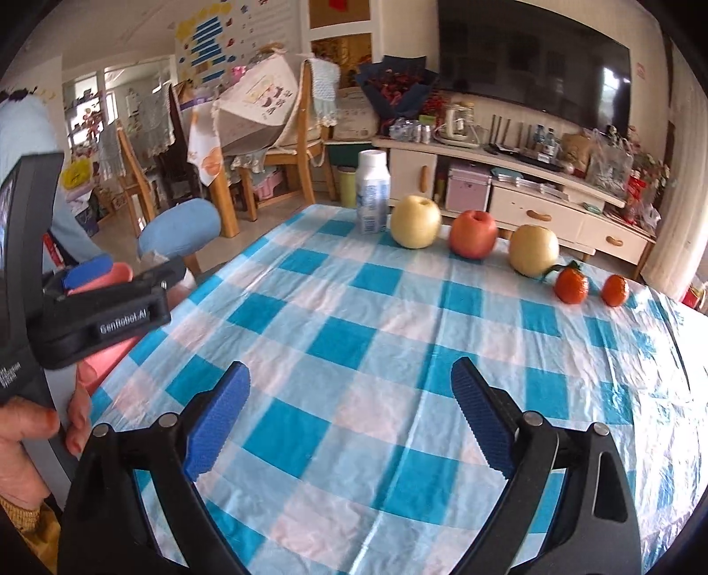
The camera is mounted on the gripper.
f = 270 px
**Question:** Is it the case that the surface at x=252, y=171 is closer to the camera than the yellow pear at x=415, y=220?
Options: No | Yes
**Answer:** No

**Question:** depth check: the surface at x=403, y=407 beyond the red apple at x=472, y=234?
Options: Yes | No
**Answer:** No

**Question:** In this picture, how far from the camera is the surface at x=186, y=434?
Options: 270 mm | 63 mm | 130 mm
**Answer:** 63 mm

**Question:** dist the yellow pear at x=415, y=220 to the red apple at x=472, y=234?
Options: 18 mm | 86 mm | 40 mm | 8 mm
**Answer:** 86 mm

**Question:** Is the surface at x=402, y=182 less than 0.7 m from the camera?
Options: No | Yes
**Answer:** No

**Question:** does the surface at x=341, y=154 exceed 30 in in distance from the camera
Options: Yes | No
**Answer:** Yes

